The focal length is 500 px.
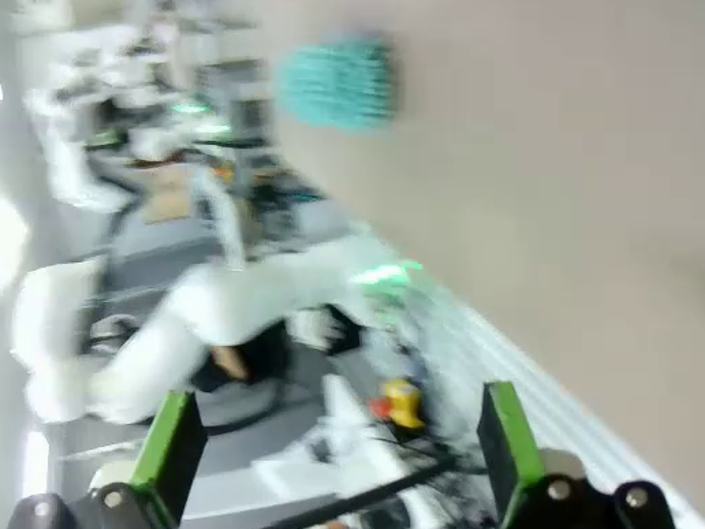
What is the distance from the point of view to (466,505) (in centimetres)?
87.2

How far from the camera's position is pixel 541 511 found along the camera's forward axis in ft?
0.275

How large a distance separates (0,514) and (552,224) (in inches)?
132.78

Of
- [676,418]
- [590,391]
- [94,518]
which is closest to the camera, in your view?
[94,518]

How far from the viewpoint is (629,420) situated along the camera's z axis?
26.3cm

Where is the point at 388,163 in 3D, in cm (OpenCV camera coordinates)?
(3.4, -9.2, 44.8)

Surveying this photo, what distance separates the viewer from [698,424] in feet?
0.703

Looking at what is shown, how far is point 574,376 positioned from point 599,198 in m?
0.123

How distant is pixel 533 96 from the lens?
0.833ft

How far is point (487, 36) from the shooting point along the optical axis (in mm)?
269

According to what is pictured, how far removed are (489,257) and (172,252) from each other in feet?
15.909

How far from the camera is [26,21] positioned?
10.166 feet

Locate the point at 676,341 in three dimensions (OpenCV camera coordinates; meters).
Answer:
(0.170, 0.038, 0.220)

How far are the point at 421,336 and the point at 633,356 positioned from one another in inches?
31.41

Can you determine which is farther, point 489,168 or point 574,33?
point 489,168

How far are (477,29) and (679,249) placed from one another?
171mm

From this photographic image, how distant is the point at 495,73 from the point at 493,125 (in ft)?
0.110

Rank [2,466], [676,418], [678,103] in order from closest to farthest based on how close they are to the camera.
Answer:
[678,103] → [676,418] → [2,466]

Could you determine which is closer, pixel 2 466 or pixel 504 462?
pixel 504 462

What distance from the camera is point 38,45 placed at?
3.143 metres

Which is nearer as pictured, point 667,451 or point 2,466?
point 667,451

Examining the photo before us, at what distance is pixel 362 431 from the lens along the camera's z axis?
134.5 centimetres

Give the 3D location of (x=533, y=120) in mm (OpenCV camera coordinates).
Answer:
(102, -80, 261)
